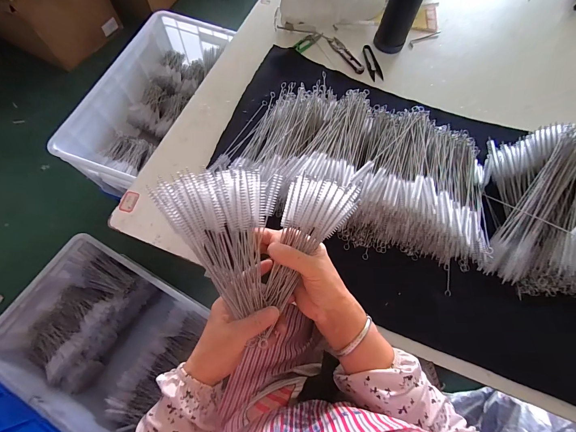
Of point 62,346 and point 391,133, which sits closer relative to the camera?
point 391,133

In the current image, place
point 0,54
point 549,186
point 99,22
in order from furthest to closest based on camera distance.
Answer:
point 99,22 > point 0,54 > point 549,186

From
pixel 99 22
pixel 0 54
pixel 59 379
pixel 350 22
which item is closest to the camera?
pixel 350 22

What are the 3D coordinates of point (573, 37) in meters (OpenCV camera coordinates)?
(0.714, -0.445, 0.710)

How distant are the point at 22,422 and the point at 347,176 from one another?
0.959 metres

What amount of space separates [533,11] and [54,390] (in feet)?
5.455

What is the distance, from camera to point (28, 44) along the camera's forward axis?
124.6 centimetres

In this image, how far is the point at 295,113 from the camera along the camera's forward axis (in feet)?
1.616

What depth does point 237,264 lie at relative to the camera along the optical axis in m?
0.320

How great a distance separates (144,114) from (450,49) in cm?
89.0

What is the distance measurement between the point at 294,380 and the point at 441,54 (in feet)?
2.457

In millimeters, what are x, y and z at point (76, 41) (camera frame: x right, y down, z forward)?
(-1028, -847, 1380)

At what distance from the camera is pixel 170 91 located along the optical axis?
0.977 metres

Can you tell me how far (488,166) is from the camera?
20.24 inches

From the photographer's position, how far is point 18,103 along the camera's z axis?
1338 mm

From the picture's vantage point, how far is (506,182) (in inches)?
19.96

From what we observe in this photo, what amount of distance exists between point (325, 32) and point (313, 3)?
0.062 m

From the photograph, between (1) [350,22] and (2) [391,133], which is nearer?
(2) [391,133]

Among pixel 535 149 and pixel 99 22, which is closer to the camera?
pixel 535 149

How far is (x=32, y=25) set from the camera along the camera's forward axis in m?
1.198

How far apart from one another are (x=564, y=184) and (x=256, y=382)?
570 millimetres

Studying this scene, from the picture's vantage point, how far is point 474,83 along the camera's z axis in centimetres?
62.3

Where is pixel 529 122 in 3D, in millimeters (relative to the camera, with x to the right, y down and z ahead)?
(474, -184, 558)
